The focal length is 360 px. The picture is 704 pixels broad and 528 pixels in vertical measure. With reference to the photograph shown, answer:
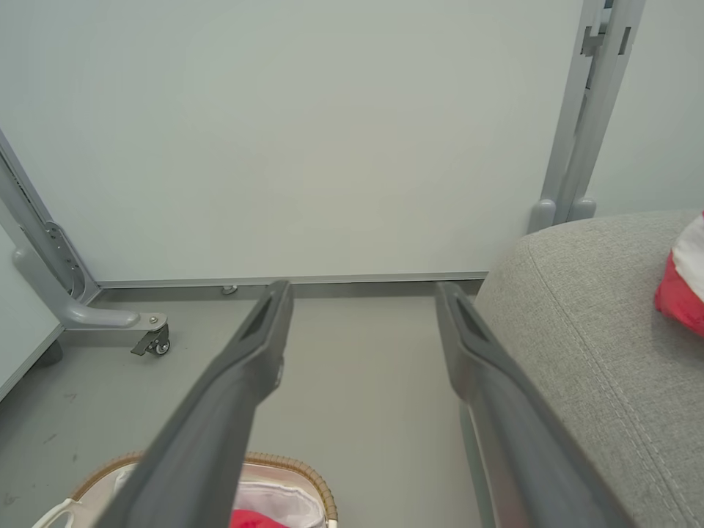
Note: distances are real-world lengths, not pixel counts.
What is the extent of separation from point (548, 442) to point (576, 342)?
0.822 feet

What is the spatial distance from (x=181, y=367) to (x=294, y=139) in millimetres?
480

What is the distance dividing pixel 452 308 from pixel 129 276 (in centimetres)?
86.9

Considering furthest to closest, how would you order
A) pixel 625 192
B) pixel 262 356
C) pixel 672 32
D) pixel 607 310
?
pixel 625 192 > pixel 672 32 > pixel 607 310 > pixel 262 356

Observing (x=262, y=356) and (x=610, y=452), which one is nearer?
(x=262, y=356)

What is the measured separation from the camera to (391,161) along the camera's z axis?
0.61m

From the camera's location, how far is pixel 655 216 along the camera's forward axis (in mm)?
359

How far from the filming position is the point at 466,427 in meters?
0.55

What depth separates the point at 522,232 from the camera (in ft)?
2.21

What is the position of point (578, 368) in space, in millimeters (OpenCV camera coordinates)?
(164, 76, 258)

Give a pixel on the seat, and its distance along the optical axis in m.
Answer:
(586, 333), 0.269 m

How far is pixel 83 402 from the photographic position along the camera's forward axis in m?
0.65

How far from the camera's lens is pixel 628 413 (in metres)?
0.22

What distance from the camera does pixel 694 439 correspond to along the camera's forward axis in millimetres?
190

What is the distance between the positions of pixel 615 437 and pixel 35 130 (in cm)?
88.2

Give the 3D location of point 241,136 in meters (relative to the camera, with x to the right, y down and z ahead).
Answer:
(-0.183, -0.213, 0.595)

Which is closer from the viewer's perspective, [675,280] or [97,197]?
[675,280]

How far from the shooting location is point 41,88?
56.1 centimetres
